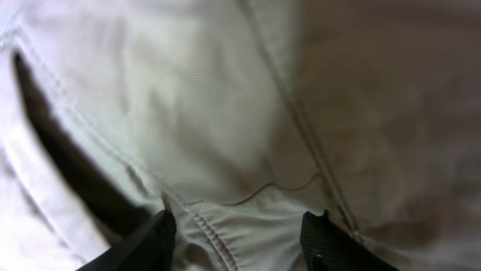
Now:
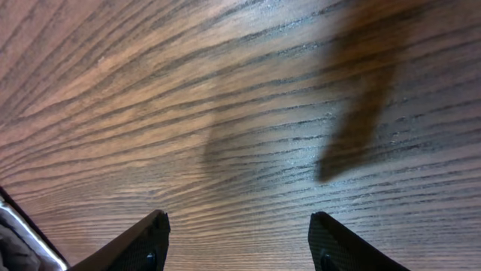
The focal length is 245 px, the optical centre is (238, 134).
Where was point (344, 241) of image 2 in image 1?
on the gripper
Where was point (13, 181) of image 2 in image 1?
out of view
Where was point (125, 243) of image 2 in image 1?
on the gripper
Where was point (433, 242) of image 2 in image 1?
out of view
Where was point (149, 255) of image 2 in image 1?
on the gripper
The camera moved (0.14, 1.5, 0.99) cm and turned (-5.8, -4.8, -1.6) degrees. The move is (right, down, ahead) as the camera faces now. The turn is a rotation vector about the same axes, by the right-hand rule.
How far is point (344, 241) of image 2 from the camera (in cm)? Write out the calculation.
Same point in image 1: it moves with the camera, so can't triangulate
Depth ~ 6.7 cm
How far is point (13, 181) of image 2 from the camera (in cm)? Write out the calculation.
Same point in image 1: out of view, so can't triangulate
Depth ~ 19.8 cm
